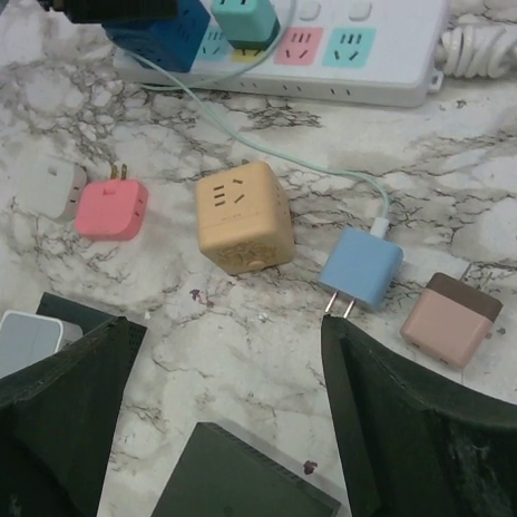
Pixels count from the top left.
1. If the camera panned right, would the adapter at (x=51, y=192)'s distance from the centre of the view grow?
yes
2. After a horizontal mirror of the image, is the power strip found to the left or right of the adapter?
left
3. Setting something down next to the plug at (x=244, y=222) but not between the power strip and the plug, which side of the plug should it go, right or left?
left
